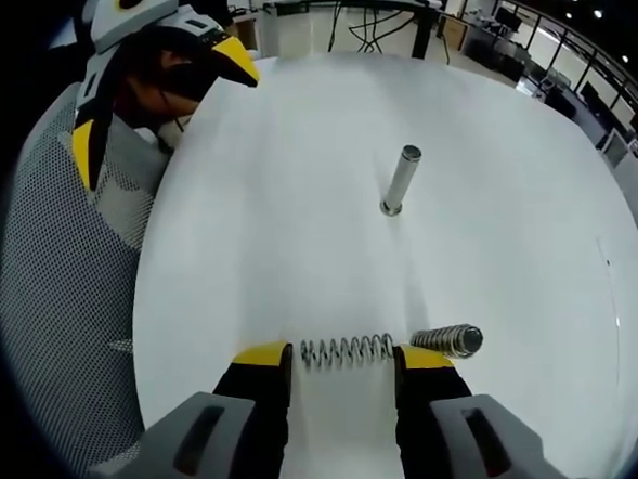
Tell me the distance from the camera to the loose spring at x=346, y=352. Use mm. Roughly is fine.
123 millimeters
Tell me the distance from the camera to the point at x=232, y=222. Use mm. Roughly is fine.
167 millimeters
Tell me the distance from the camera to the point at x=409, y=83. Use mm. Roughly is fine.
270 millimeters
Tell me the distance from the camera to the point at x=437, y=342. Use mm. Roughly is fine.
94 millimeters
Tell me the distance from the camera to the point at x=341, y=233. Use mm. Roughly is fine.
159 millimeters
